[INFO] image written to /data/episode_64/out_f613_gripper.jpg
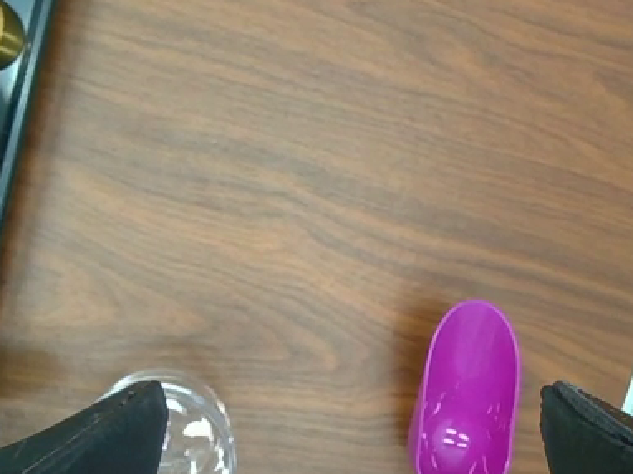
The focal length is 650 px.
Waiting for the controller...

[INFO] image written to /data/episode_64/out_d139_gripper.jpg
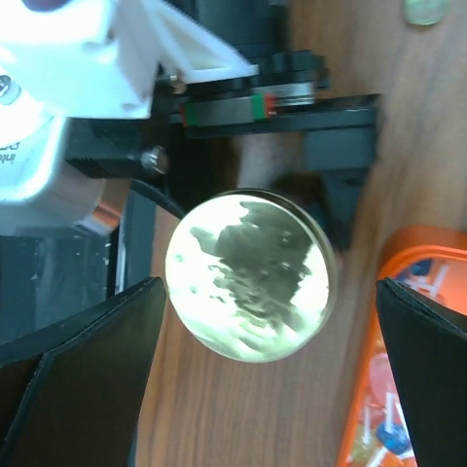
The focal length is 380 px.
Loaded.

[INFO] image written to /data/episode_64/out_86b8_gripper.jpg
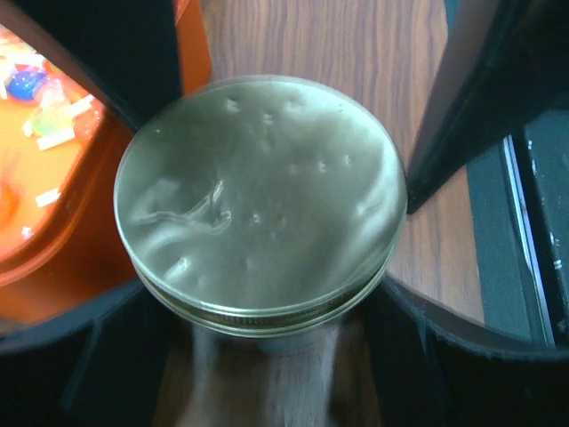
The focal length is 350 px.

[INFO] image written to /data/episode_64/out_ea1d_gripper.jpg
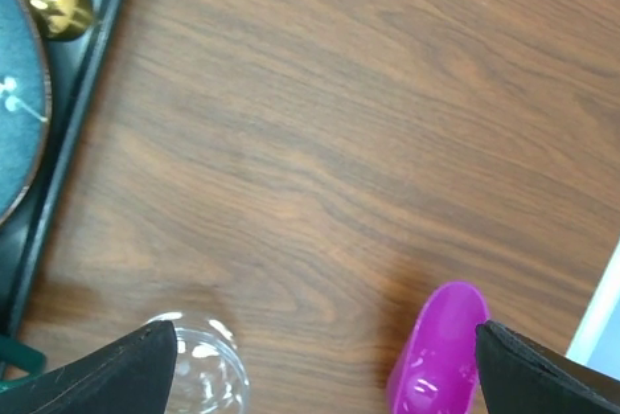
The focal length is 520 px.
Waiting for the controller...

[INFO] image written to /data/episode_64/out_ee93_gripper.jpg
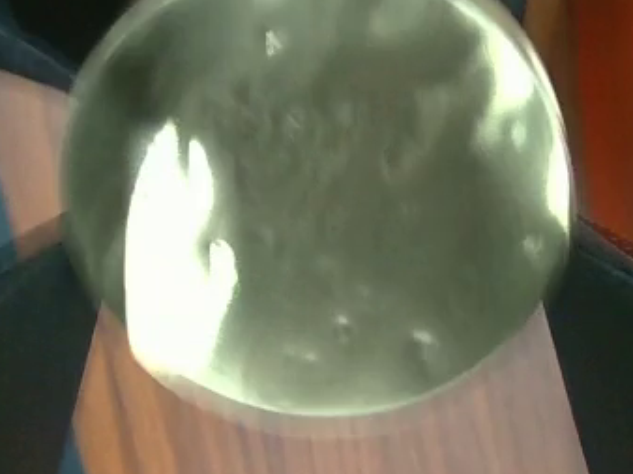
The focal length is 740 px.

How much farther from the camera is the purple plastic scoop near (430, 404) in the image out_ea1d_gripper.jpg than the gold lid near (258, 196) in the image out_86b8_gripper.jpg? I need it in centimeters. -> 28.4
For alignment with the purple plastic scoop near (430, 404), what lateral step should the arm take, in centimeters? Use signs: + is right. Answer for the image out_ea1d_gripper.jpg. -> 7.6
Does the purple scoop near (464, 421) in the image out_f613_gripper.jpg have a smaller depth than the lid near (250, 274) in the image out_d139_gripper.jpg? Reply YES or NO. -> NO
